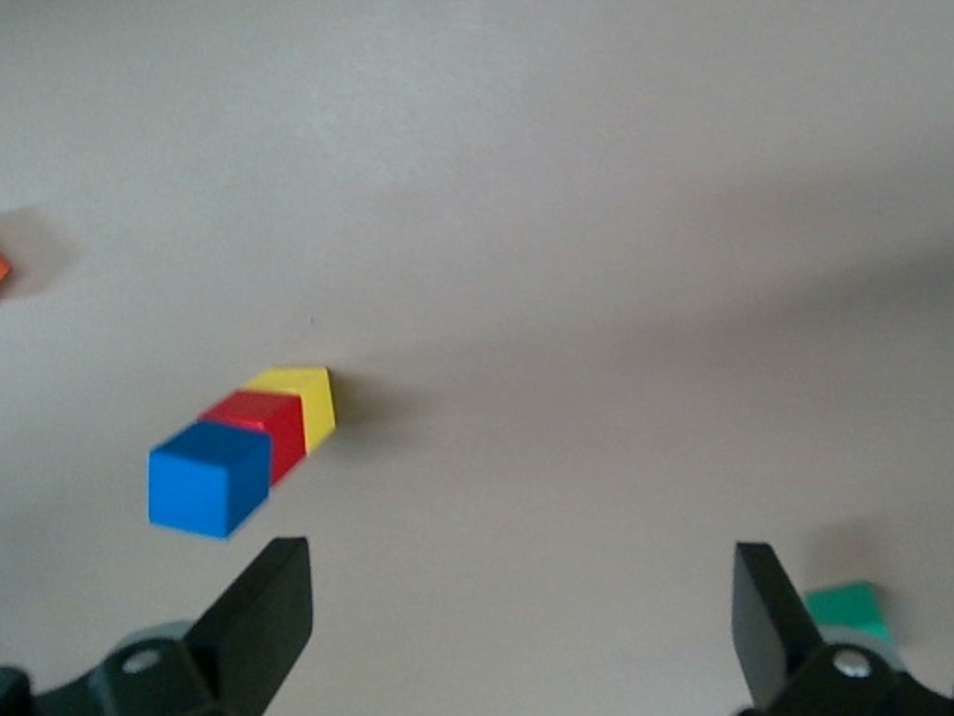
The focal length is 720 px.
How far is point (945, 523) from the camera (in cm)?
51.5
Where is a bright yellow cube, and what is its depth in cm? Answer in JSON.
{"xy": [289, 380], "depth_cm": 52.6}
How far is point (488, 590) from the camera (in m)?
0.57
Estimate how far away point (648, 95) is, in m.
0.46
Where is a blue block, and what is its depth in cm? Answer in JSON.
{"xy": [207, 473], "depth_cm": 40.6}
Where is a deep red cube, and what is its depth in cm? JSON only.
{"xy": [261, 411], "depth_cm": 47.1}
